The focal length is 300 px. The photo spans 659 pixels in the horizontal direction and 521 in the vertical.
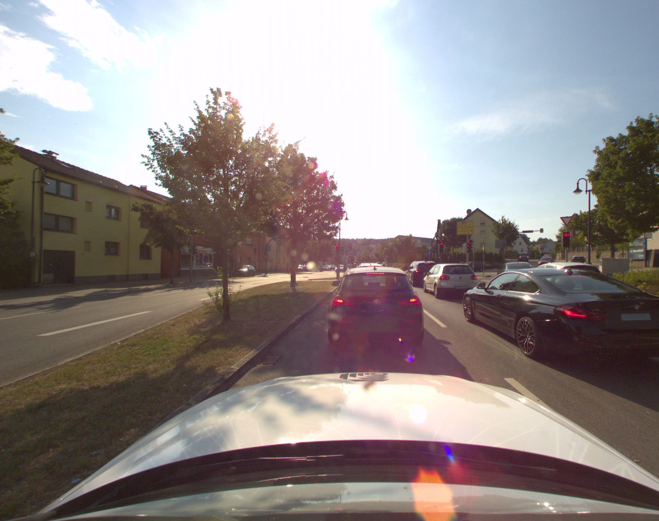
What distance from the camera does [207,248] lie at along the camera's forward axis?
108ft

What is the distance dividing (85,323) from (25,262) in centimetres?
1467

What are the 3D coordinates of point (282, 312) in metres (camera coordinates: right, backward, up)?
(-1.27, -8.60, -1.46)

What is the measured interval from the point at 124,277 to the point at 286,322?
79.4 feet

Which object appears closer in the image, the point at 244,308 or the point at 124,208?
the point at 244,308

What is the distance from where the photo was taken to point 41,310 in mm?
11580

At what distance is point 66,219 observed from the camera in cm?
2184

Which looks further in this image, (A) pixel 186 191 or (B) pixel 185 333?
(A) pixel 186 191

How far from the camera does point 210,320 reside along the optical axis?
25.2ft

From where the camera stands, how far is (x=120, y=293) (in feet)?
58.6

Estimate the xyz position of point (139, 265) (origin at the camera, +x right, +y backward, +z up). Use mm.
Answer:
(-16108, -27343, -463)

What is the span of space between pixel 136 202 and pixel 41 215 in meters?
7.81

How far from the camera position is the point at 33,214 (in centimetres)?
1907

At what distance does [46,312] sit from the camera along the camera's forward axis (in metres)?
11.0

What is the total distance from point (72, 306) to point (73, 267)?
11833mm

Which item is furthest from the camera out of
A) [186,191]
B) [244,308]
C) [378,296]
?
[244,308]

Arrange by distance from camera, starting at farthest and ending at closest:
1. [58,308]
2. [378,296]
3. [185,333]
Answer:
[58,308]
[185,333]
[378,296]

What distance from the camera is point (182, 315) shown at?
870cm

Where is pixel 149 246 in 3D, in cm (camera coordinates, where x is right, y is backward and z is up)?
(-1411, -2519, 111)

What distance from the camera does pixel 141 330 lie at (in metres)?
7.45

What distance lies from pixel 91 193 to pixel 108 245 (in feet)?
13.0

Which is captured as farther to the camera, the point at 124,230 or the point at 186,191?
the point at 124,230

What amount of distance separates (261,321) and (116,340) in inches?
108
